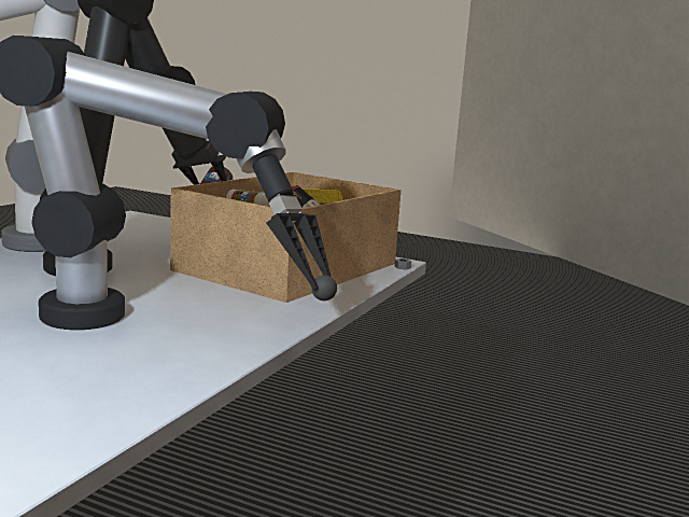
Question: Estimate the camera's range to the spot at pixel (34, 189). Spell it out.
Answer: one hundred fifty-nine centimetres

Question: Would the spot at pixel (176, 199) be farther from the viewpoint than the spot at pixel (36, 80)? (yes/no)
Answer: yes

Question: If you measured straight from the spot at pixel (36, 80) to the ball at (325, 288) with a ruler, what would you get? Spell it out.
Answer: fifty-two centimetres

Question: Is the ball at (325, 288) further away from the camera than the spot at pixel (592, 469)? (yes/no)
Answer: no

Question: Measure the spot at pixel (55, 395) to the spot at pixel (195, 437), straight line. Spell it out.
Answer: one hundred eighty-five centimetres

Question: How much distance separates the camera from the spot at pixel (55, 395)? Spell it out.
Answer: ninety-seven centimetres

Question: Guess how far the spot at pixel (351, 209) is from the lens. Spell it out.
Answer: one hundred fifty-two centimetres

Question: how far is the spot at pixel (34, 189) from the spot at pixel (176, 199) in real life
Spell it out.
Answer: thirty-three centimetres

